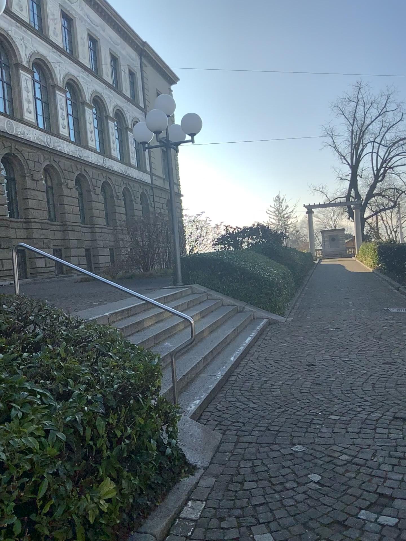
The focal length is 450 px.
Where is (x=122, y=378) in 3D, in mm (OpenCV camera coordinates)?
(-491, 704, 2779)

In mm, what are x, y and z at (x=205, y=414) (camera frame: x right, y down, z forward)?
(29, 1431, 4293)

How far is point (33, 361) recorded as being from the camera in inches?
99.8

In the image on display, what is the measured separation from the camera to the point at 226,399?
15.2 feet

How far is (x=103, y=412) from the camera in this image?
2564mm

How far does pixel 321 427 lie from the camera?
3.84 metres

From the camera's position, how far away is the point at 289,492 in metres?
2.88

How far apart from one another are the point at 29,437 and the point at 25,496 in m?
0.25

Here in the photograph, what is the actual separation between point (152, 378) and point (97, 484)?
91 centimetres

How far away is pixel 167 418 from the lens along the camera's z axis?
3170mm

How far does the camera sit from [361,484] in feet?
9.51

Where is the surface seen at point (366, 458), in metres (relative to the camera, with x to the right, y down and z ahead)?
(1.18, 1.39, 3.22)

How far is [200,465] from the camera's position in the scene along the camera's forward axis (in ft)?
10.9

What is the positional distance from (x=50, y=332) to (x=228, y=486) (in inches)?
62.2

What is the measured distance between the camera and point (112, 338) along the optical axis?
3.32m
